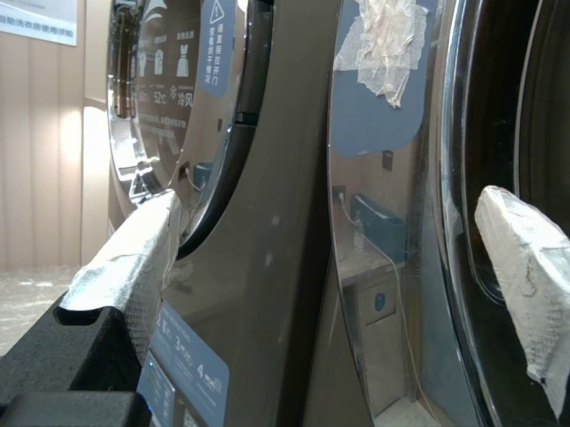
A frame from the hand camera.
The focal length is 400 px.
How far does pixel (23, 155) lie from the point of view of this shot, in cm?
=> 128.8 cm
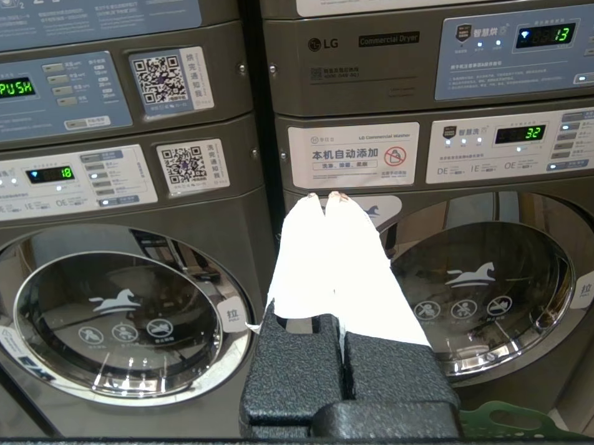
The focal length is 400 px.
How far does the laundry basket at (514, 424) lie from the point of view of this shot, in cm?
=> 89.4 cm
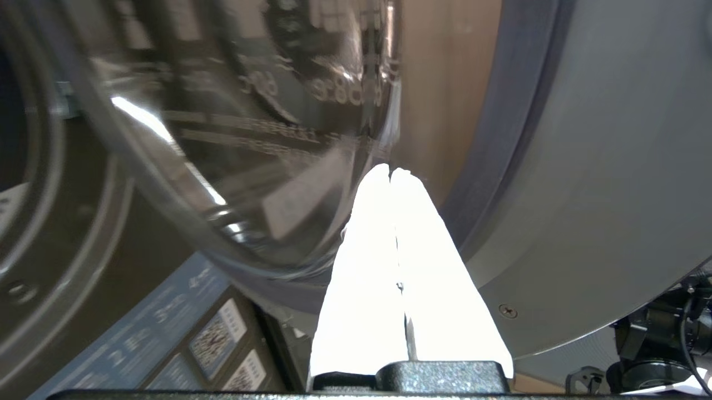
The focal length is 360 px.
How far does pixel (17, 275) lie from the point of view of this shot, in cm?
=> 38.5 cm
